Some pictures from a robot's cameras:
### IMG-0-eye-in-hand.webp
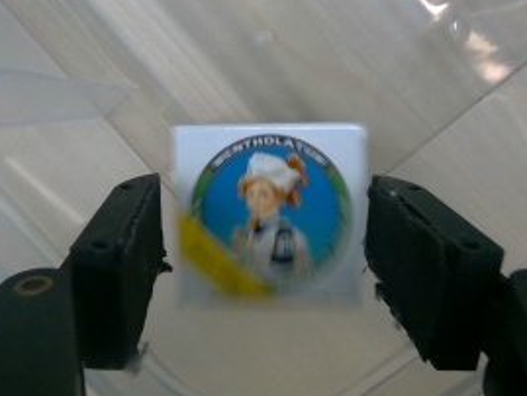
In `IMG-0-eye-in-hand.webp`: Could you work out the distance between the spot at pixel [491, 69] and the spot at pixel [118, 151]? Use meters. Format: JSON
{"result_m": 0.147}
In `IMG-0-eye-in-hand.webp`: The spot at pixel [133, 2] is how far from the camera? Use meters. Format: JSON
{"result_m": 0.161}
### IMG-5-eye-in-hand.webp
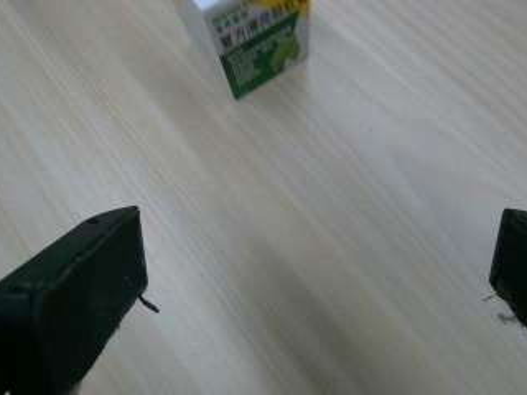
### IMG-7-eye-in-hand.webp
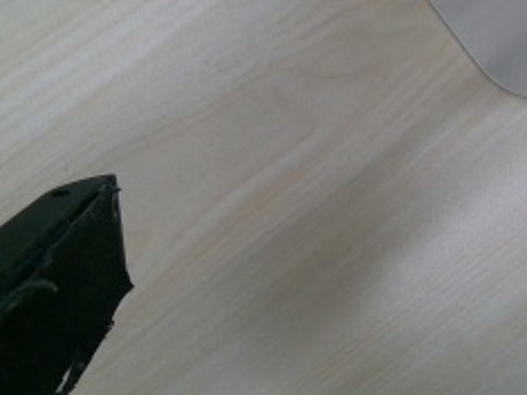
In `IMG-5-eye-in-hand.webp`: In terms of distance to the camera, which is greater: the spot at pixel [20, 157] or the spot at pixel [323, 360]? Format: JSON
{"result": "spot at pixel [20, 157]"}
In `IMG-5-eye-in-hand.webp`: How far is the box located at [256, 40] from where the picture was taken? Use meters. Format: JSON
{"result_m": 0.155}
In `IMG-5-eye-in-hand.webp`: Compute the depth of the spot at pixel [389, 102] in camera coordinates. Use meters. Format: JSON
{"result_m": 0.173}
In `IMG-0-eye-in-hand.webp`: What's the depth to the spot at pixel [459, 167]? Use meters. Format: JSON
{"result_m": 0.170}
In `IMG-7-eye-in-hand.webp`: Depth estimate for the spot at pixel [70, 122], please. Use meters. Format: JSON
{"result_m": 0.184}
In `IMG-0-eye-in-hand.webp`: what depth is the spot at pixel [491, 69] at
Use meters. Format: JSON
{"result_m": 0.163}
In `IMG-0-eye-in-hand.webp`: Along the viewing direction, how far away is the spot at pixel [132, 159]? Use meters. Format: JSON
{"result_m": 0.173}
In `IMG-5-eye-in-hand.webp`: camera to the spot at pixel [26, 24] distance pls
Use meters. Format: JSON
{"result_m": 0.207}
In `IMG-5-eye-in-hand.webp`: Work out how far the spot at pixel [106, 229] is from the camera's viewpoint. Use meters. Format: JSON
{"result_m": 0.078}
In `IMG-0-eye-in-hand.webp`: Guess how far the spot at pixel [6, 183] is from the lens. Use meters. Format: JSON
{"result_m": 0.176}
